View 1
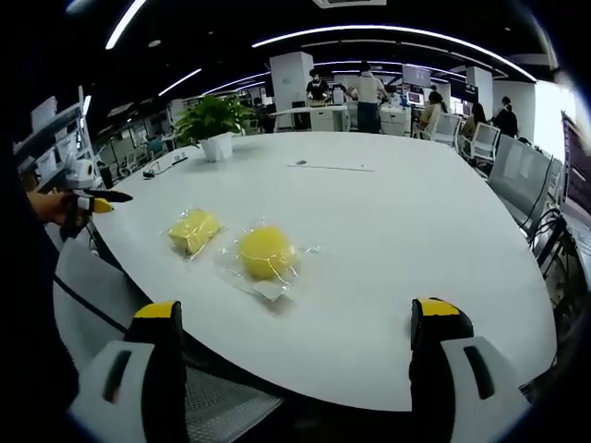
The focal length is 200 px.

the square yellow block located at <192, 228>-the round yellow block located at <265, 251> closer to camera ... the round yellow block
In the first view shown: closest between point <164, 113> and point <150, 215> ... point <150, 215>
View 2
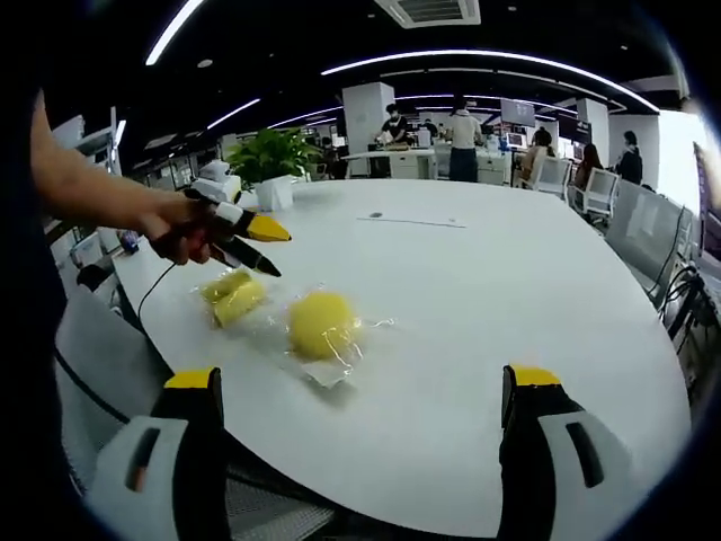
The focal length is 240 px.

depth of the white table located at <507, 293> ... 30.8 cm
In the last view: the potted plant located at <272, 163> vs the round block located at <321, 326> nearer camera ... the round block
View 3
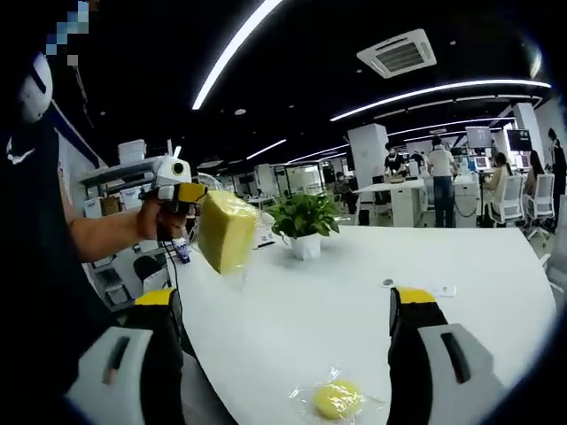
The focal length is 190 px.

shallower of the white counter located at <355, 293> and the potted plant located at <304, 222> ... the white counter
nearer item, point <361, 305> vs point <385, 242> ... point <361, 305>
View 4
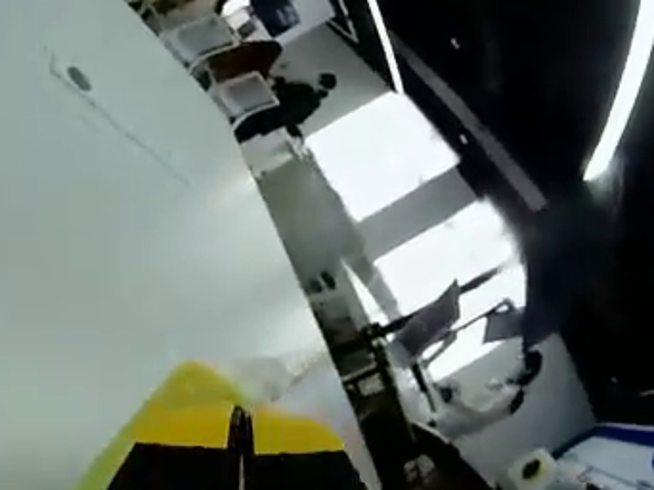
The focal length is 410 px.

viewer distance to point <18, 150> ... 24.4 cm
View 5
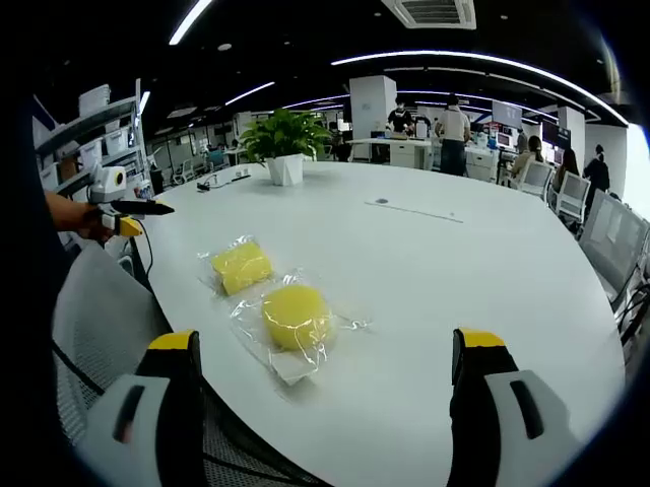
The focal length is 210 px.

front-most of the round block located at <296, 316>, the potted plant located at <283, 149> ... the round block
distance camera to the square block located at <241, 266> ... 31.9 cm
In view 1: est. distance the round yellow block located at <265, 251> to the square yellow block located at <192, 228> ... 17.5 cm
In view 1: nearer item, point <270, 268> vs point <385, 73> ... point <270, 268>
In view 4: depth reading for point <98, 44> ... 50.2 cm
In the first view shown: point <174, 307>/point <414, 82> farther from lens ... point <414, 82>
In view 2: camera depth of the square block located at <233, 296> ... 32.0 cm
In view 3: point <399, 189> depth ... 267.5 cm
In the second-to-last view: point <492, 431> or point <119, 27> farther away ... point <492, 431>
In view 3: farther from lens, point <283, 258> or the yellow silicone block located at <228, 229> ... point <283, 258>
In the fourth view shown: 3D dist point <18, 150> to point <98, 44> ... 36.9 cm
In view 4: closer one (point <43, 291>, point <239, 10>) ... point <43, 291>
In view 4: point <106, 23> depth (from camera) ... 57.3 cm
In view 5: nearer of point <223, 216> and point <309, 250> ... point <309, 250>
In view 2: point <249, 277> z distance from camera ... 35.0 cm
